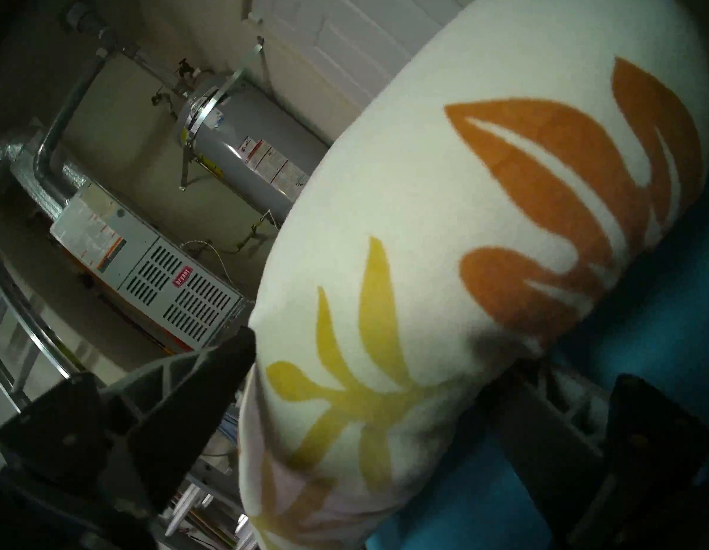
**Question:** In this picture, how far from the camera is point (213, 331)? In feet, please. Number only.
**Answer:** 4.5

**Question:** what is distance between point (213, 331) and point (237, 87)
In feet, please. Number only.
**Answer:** 4.7

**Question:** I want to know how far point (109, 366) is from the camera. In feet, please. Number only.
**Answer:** 3.9

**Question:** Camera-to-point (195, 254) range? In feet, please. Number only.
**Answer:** 4.8

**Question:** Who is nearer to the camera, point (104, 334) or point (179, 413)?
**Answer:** point (179, 413)

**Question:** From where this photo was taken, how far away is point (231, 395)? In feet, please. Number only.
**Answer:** 0.3

